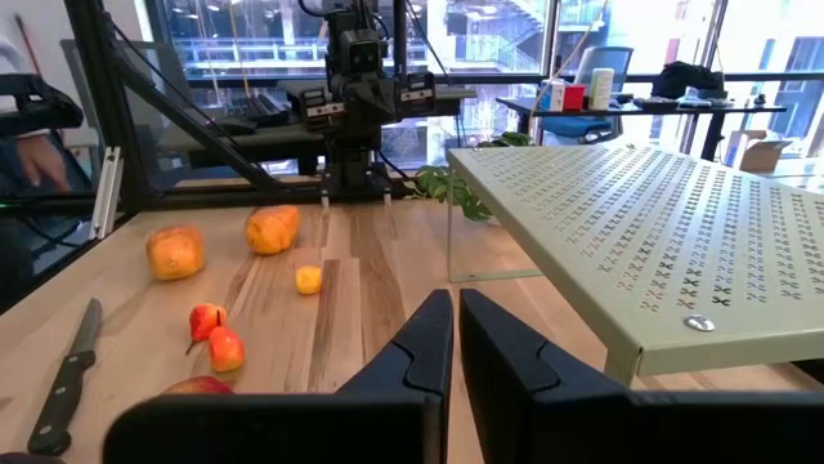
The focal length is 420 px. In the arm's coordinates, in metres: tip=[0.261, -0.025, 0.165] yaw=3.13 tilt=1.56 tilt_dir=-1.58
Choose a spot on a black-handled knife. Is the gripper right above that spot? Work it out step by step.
Black-handled knife: at (49, 440)
Going straight down, the gripper lands: below the image
Gap right in the image ≈ -0.256 m
Gap up in the image ≈ 0.106 m
Image right, in the arm's axes = (cos(yaw), sin(yaw)) = (cos(3.13), sin(3.13)) = (-1.000, 0.012)
Image up, in the arm's axes = (-sin(yaw), cos(yaw)) = (-0.012, -1.000)
Move = gap right * image right + gap up * image up = -0.256 * (-1.000, 0.012) + 0.106 * (-0.012, -1.000) = (0.255, -0.109) m
New position = tip + move = (0.261, -0.025) + (0.255, -0.109) = (0.516, -0.134) m
Length of the move = sqrt(0.255^2 + (-0.109)^2) = 0.277 m
Lined up (within 0.02 m)? 0.277 >= 0.02, so no
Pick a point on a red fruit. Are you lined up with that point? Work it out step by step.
Red fruit: at (224, 340)
Going straight down, the gripper lands: below the image
Gap right in the image ≈ -0.174 m
Gap up in the image ≈ 0.189 m
Image right, in the arm's axes = (cos(yaw), sin(yaw)) = (cos(3.13), sin(3.13)) = (-1.000, 0.012)
Image up, in the arm's axes = (-sin(yaw), cos(yaw)) = (-0.012, -1.000)
Move = gap right * image right + gap up * image up = -0.174 * (-1.000, 0.012) + 0.189 * (-0.012, -1.000) = (0.172, -0.191) m
New position = tip + move = (0.261, -0.025) + (0.172, -0.191) = (0.433, -0.216) m
Length of the move = sqrt(0.172^2 + (-0.191)^2) = 0.257 m
Lined up (within 0.02 m)? 0.257 >= 0.02, so no
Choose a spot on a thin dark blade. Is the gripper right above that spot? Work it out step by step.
Thin dark blade: at (86, 333)
Going straight down, the gripper lands: below the image
Gap right in the image ≈ -0.326 m
Gap up in the image ≈ 0.228 m
Image right, in the arm's axes = (cos(yaw), sin(yaw)) = (cos(3.13), sin(3.13)) = (-1.000, 0.012)
Image up, in the arm's axes = (-sin(yaw), cos(yaw)) = (-0.012, -1.000)
Move = gap right * image right + gap up * image up = -0.326 * (-1.000, 0.012) + 0.228 * (-0.012, -1.000) = (0.323, -0.232) m
New position = tip + move = (0.261, -0.025) + (0.323, -0.232) = (0.584, -0.257) m
Length of the move = sqrt(0.323^2 + (-0.232)^2) = 0.398 m
Lined up (within 0.02 m)? 0.398 >= 0.02, so no
